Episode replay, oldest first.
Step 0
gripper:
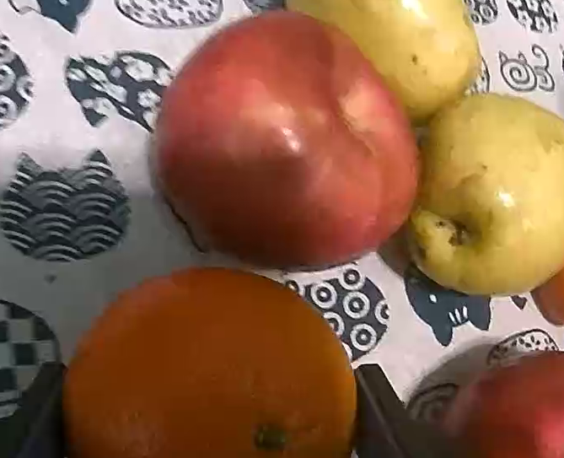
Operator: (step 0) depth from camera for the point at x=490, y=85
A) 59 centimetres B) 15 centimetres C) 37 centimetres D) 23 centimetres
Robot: D)
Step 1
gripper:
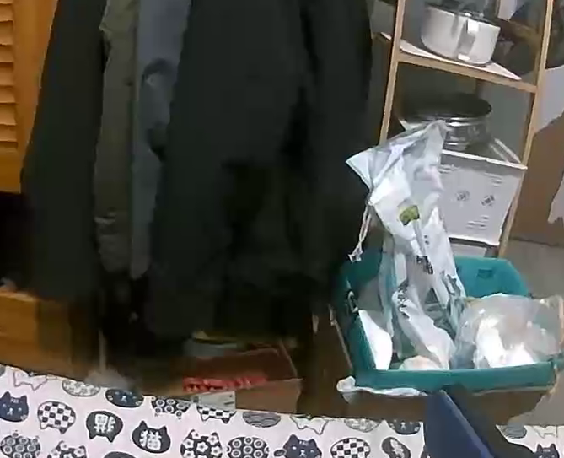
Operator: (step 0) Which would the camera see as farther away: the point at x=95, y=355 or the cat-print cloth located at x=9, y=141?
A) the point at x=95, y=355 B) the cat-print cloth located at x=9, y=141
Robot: B)
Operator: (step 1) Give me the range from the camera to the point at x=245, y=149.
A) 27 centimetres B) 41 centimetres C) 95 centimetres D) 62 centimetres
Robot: D)
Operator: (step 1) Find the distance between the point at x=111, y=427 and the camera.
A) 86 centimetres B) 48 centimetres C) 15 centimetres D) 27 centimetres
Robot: B)
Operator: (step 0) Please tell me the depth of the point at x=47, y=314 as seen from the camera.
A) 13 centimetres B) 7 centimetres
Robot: A)
